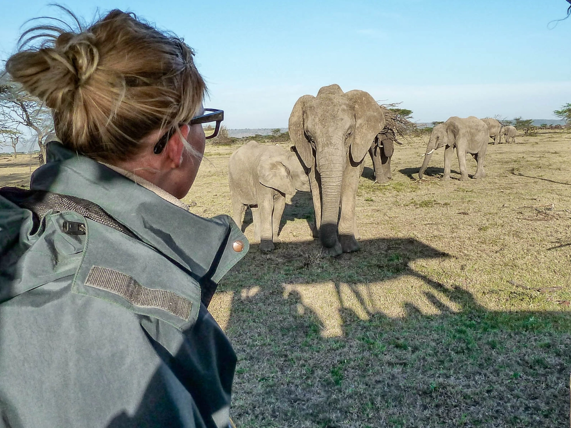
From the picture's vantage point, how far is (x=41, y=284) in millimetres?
902

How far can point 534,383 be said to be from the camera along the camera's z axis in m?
3.82

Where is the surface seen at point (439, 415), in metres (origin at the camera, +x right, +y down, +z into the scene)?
(1.10, 1.42, 3.54)

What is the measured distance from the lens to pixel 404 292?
6055 millimetres

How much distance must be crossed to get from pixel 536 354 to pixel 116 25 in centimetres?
434

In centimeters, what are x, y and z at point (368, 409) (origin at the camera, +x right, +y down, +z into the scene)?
(61, 142, 367)

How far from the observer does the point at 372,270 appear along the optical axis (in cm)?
712

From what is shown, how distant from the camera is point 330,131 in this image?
7.97 m

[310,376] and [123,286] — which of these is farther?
[310,376]

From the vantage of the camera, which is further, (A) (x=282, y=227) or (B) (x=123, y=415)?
(A) (x=282, y=227)

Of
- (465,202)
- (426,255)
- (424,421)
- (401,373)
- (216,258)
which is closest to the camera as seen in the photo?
(216,258)

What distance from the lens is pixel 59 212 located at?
3.19ft

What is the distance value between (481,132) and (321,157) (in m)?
12.7

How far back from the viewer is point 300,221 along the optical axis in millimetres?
11454

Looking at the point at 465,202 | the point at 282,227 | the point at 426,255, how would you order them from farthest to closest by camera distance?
the point at 465,202 > the point at 282,227 > the point at 426,255

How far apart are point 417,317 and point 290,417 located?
2116 mm

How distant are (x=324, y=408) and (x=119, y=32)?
10.7 feet

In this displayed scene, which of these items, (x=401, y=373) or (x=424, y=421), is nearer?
(x=424, y=421)

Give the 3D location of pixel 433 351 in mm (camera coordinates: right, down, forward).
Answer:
(1336, 1231, 4464)

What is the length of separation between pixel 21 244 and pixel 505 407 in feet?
11.7

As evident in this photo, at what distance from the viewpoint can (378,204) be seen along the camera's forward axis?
13.7m

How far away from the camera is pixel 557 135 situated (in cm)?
4930

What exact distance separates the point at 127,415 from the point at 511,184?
17.4 metres
